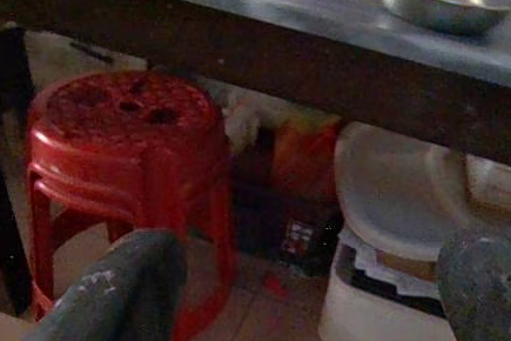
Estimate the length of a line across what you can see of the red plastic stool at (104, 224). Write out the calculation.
Actual size ≈ 35.0 cm
Endpoints: (32, 229), (231, 217)
Apparent size = √((231 − 32)² + (229 − 217)²) = 199 px
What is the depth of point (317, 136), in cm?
91.8
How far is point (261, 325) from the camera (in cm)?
103.8
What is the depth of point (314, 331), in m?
1.06
